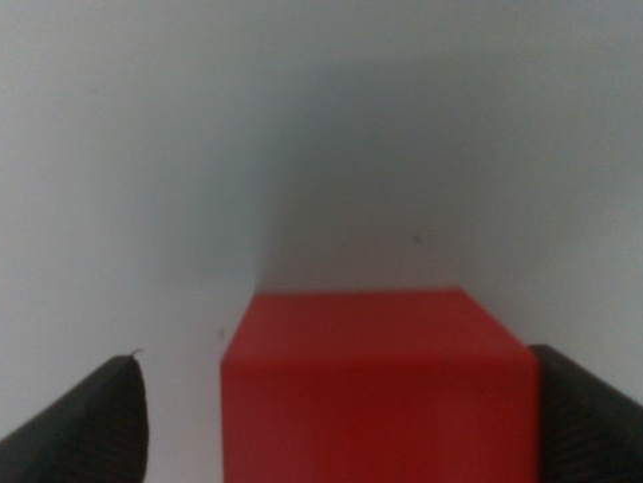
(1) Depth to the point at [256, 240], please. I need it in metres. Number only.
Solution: 0.147
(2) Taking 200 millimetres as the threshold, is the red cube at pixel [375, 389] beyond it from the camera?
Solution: No
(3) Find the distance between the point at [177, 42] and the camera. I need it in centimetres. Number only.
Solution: 14.4
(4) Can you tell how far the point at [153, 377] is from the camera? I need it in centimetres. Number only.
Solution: 15.0
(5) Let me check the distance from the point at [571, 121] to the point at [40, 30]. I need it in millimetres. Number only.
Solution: 128
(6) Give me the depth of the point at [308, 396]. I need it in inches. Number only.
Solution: 4.0
